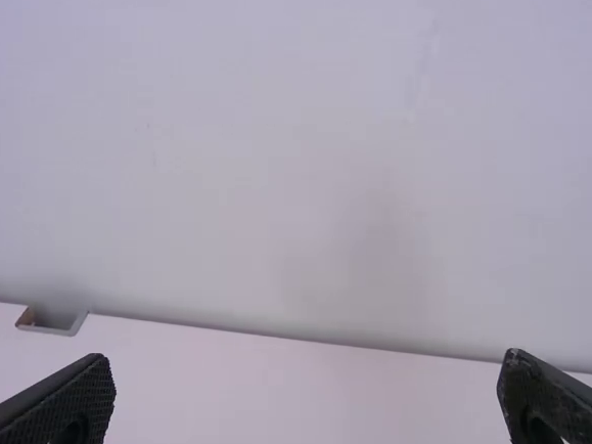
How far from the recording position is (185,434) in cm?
36.2

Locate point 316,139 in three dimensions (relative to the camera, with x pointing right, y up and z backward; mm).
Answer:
(17, 67, -328)

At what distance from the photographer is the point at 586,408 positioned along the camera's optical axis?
65 millimetres

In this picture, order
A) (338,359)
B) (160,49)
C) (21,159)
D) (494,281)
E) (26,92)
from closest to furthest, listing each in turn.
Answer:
(160,49) → (26,92) → (21,159) → (494,281) → (338,359)

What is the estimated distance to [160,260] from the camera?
0.422m

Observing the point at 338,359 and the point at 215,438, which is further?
the point at 338,359

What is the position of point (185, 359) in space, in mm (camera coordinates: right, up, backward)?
(-116, -145, -422)

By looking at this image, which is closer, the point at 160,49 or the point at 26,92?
the point at 160,49

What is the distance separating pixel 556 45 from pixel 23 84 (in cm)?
39.9

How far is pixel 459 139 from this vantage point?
32.0cm

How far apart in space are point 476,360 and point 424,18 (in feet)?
1.312

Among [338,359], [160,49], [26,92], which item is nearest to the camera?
[160,49]

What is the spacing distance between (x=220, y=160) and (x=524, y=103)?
245 millimetres

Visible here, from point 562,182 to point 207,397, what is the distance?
381mm

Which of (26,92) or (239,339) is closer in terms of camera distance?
(26,92)

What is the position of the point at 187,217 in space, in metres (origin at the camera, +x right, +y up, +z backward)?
(-0.104, 0.004, -0.386)

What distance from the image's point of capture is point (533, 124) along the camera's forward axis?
30.8 cm

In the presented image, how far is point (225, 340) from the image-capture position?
1.469ft

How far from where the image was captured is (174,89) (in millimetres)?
312

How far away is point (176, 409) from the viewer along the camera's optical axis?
0.379 meters

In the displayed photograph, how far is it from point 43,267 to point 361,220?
0.348 meters

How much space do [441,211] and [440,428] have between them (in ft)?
0.724

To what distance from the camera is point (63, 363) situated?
401 millimetres
